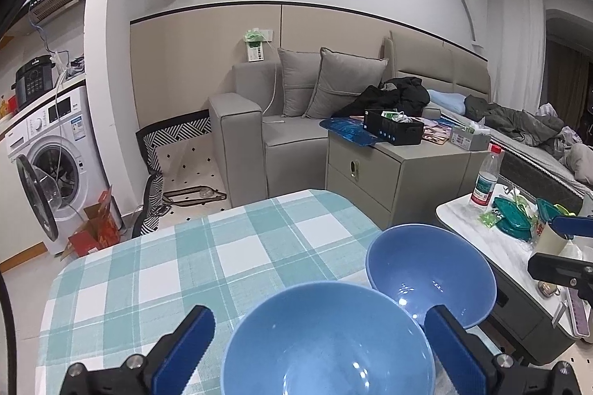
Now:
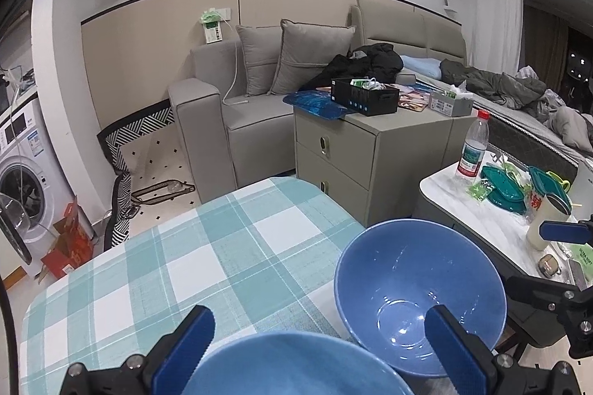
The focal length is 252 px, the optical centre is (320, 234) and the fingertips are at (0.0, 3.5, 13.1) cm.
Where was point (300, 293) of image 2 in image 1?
[333, 278]
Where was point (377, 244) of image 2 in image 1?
[398, 241]
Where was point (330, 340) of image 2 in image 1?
[362, 290]
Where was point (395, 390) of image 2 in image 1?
[416, 343]
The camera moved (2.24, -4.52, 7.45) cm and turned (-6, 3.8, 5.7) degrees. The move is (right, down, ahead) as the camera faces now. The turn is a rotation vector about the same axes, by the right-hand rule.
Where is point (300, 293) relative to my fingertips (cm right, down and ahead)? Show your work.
Match in image 1: (333, 278)
Lens distortion: small
With the camera's turn undone = (333, 278) rotated by (6, -3.8, -5.7) degrees = (319, 251)
Parallax in y = 251 - 293 = -42 px
Pixels from centre = 251 - 234 = 17 px
Depth = (focal length * move down - pixels from centre * move ahead) / parallax = (252 * (-4.52) - 17 * 7.45) / (-42) = (-1139.04 - 126.65) / (-42) = -1265.69 / (-42) = 30.1 cm
Right of the camera ~ -2.4 cm
Down from the camera ~ 7.3 cm
Offset = (right, down, depth) - fingertips = (-2.4, 7.3, 30.1) - (0.0, 3.5, 13.1) = (-2.4, 3.8, 17.0) cm
Between the fingers? no
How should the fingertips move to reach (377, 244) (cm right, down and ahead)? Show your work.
Match in image 1: (398, 241)
Lens distortion: small
With the camera's turn undone = (398, 241) rotated by (6, -3.8, -5.7) degrees = (379, 208)
Parallax in y = 208 - 244 = -36 px
Pixels from centre = 208 - 234 = -26 px
Depth = (focal length * move down - pixels from centre * move ahead) / parallax = (252 * (-4.52) - (-26) * 7.45) / (-36) = (-1139.04 - (-193.7)) / (-36) = -945.34 / (-36) = 26.3 cm
Right of the camera ~ 6.1 cm
Down from the camera ~ 1.1 cm
Offset = (right, down, depth) - fingertips = (6.1, 1.1, 26.3) - (0.0, 3.5, 13.1) = (6.1, -2.4, 13.2) cm
Between the fingers? no
